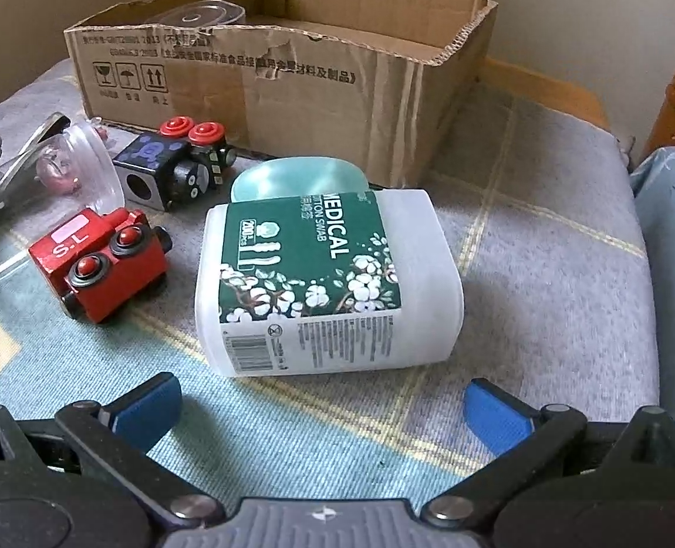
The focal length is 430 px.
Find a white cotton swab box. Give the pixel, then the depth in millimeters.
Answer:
(327, 280), 131 millimeters

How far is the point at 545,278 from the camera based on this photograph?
19.3cm

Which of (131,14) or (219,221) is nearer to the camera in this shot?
(219,221)

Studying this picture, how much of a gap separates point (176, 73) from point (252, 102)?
0.052 m

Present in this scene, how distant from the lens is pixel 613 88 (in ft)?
2.306

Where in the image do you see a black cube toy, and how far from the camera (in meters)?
(175, 166), 0.201 meters

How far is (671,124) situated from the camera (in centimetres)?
53.3

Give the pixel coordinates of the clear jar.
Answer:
(27, 199)

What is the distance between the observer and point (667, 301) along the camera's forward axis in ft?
1.197

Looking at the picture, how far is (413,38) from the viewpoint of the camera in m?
0.375

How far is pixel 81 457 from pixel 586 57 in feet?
3.144

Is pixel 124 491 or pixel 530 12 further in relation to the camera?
pixel 530 12

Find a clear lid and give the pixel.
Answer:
[198,16]

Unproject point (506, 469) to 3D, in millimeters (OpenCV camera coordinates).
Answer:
(29, 33, 66)

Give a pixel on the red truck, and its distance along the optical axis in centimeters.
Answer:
(103, 263), 14.9 centimeters

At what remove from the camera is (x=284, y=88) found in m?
0.201

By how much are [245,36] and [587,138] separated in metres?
0.266

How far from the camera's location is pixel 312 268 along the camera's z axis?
134 mm

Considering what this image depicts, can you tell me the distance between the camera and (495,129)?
0.934ft

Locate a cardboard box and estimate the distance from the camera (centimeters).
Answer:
[279, 64], 19.3 centimeters

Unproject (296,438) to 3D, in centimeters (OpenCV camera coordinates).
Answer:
(-1.3, 5.5, 13.9)

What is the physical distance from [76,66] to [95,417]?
0.873ft
